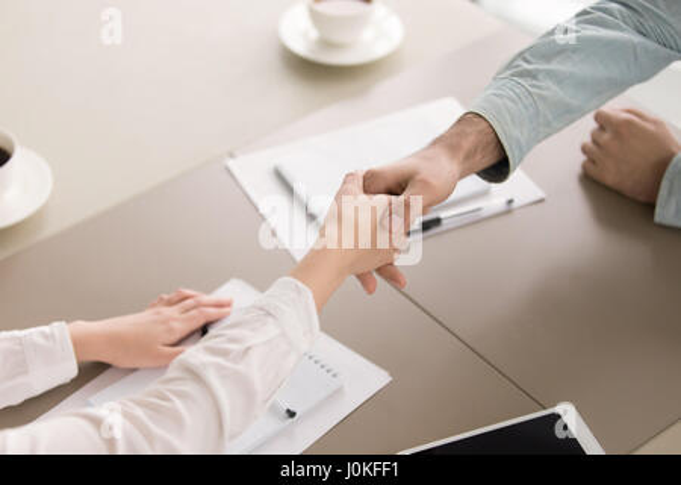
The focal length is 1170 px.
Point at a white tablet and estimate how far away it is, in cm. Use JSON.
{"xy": [522, 437], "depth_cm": 99.5}
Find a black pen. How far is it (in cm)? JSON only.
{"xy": [465, 212], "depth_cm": 116.9}
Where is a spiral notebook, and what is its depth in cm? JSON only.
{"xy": [282, 403], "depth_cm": 100.9}
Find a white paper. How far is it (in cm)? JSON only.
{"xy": [291, 434], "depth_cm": 99.8}
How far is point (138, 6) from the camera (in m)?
1.456
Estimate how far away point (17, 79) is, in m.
1.333
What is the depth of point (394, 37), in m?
1.389
